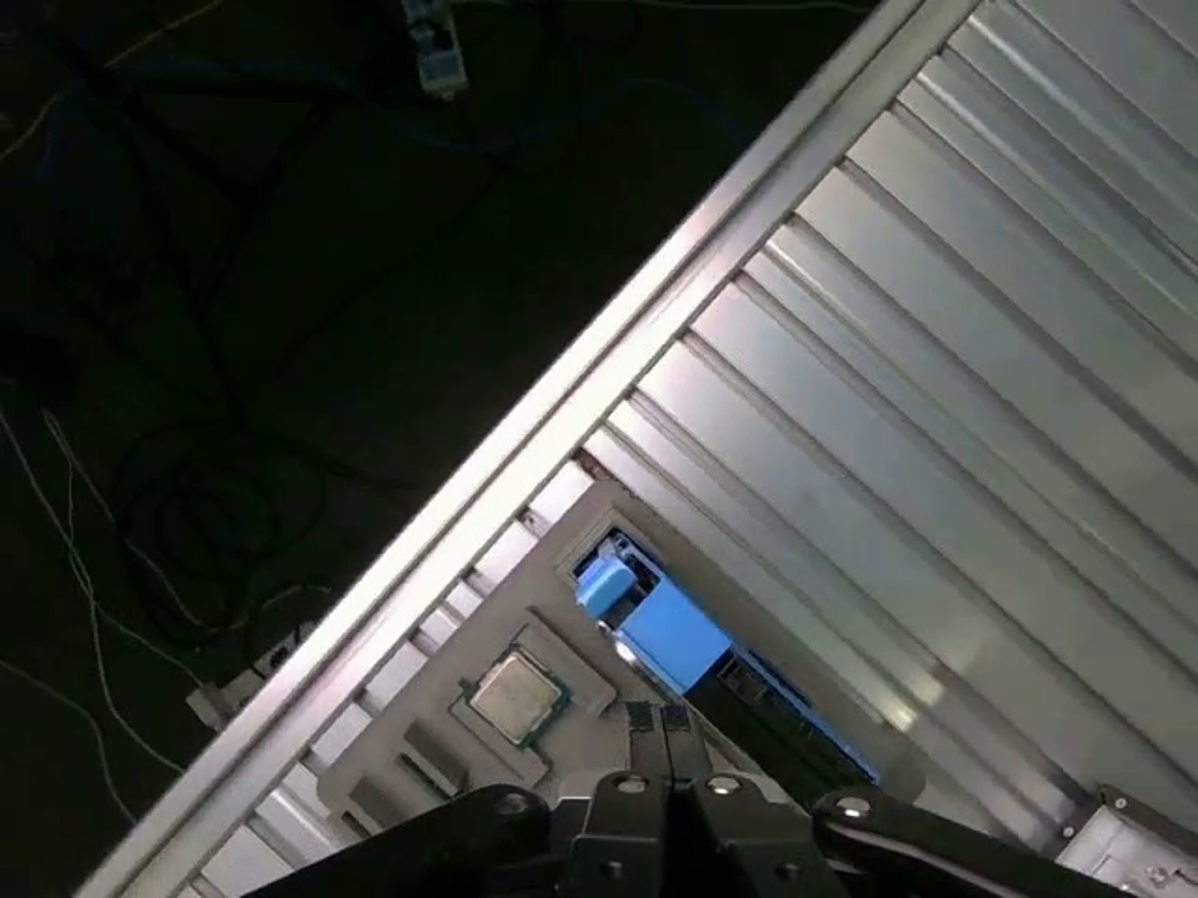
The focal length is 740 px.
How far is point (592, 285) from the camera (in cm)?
122.0
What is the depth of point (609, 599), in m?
0.200
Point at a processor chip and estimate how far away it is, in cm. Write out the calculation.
Pixel: (517, 696)
Opposite edges: (487, 672), (543, 722)
Size in pixels = √((543 - 487)² + (722 - 672)²) = 75 px
Physical size ≈ 3.5 cm
Distance = focal length × physical size / size in pixels = 740 × 3.5 / 75 = 34.5 cm
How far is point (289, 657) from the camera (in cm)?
36.1
